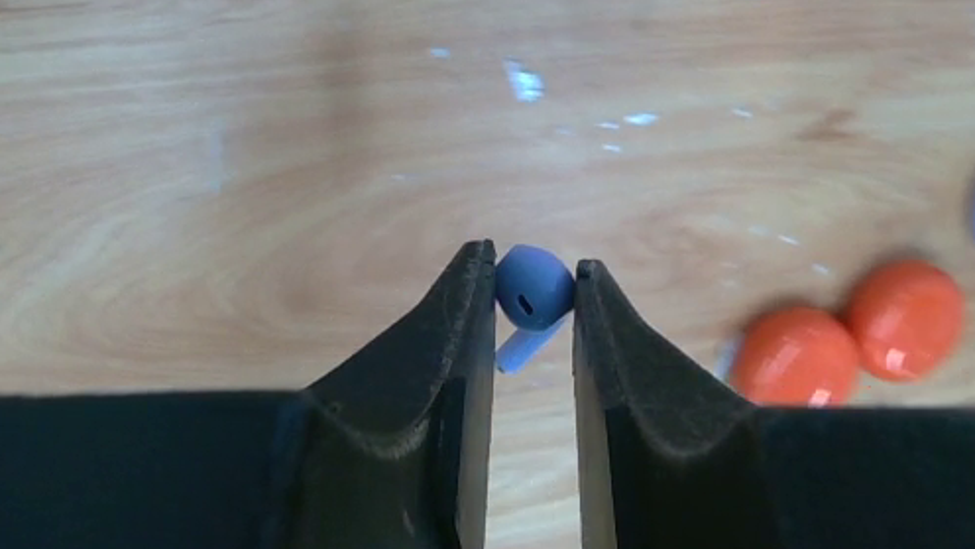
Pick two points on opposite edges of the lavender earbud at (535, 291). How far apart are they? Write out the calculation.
Physical span ≈ 2.3 cm
Endpoints: (535, 246), (535, 355)
Apparent span = 355 - 246 = 109 px
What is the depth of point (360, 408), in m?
0.075
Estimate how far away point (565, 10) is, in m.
0.237
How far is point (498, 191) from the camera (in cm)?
24.7
